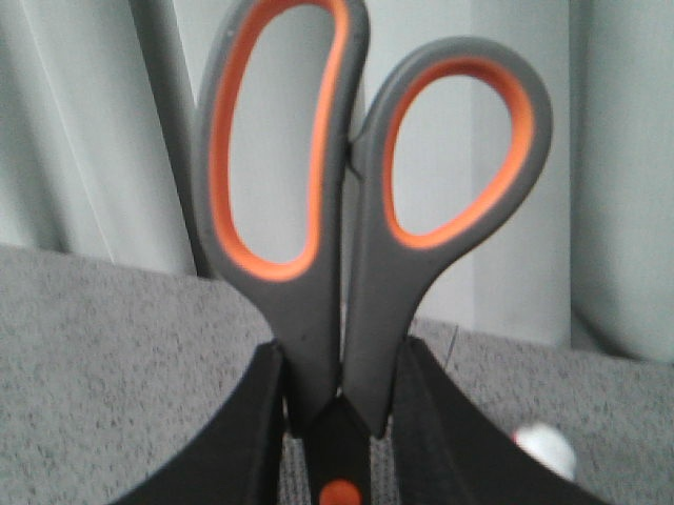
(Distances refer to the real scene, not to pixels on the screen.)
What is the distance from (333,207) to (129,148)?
318mm

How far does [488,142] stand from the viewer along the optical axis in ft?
0.947

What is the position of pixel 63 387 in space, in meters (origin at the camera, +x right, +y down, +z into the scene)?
(-0.166, 0.087, 0.311)

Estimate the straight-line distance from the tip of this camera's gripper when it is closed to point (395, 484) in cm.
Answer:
14.7

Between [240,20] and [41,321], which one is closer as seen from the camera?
[240,20]

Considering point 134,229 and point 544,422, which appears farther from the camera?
point 134,229

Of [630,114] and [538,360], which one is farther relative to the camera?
[538,360]

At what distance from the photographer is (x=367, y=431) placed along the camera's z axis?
110 millimetres

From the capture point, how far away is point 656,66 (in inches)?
11.03

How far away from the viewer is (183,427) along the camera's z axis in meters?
0.281

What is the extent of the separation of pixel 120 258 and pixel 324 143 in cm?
38.2

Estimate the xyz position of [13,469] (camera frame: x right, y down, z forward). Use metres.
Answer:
(-0.164, 0.114, 0.259)

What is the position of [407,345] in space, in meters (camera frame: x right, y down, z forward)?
(0.014, 0.021, 0.106)

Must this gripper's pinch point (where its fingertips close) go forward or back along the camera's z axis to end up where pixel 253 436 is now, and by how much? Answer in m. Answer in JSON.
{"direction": "back", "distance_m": 0.040}

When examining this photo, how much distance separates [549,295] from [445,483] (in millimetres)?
296

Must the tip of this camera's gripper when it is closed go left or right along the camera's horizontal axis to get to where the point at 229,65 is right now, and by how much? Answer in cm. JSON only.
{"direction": "left", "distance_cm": 2.3}

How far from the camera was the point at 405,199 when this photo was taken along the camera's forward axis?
333 mm

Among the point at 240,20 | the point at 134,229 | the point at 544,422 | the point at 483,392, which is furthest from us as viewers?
the point at 134,229

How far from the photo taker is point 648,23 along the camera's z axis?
273 millimetres

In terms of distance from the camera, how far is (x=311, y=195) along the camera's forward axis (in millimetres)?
114

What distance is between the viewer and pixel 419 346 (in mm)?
108

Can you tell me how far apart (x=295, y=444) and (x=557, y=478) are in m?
0.081

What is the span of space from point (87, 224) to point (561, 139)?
404mm

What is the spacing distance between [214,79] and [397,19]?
0.211 m

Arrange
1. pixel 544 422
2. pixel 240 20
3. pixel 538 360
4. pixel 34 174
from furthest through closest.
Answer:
pixel 34 174 > pixel 538 360 > pixel 544 422 > pixel 240 20

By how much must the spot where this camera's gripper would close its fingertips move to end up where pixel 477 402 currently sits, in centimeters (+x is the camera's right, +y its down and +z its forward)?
(7.6, 5.9, 17.4)

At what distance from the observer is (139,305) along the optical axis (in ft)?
1.269
